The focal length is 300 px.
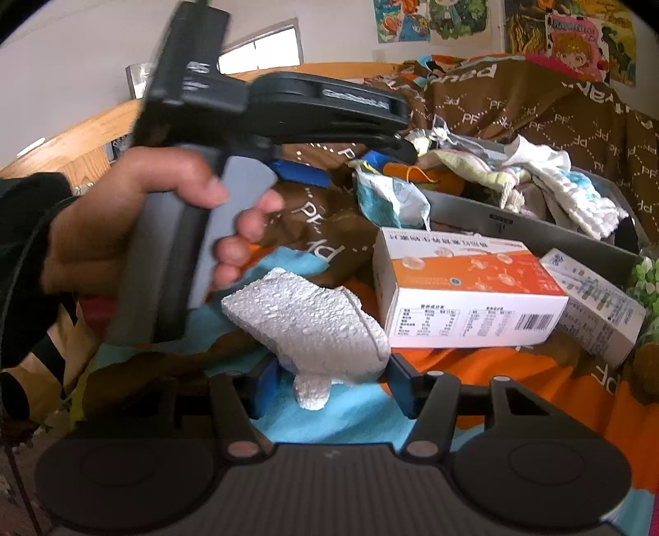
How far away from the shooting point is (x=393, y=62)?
1.05m

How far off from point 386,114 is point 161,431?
159mm

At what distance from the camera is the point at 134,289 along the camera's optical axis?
0.403 ft

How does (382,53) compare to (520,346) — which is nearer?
(520,346)

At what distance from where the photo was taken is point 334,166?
0.36m

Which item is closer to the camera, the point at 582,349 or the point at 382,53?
the point at 582,349

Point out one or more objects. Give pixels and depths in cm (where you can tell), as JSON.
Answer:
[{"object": "smaller white box", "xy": [597, 304]}, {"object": "white sock", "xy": [304, 317], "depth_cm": 14.2}, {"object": "bedspread", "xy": [363, 417], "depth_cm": 14.6}, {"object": "grey bin", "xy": [531, 225], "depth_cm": 23.5}]

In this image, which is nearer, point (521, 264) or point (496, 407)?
point (496, 407)

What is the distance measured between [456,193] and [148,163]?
0.30 meters

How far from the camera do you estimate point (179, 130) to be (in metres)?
0.12

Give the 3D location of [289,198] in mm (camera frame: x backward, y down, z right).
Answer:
(-306, -91, -46)

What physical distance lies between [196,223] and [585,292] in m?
0.27

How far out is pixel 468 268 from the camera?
179mm

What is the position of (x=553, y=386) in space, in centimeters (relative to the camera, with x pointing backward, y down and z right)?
(-14.9, 6.4, 13.9)

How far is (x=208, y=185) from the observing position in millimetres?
127

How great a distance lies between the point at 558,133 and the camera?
42.4 cm

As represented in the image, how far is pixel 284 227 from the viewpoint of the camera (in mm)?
274

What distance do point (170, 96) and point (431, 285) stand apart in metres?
0.16
